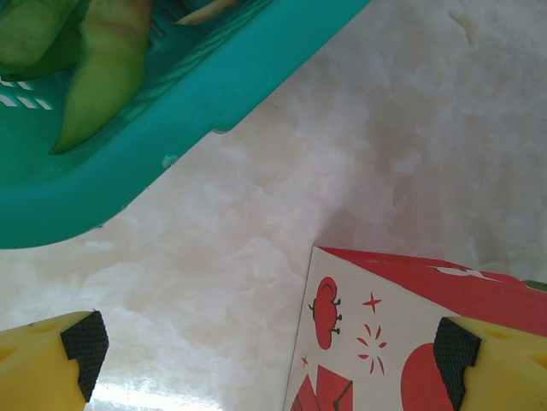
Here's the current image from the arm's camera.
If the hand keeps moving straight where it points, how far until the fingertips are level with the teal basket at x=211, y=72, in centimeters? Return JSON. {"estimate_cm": 1.9}
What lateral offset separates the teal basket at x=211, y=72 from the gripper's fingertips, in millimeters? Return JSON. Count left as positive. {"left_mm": 15}
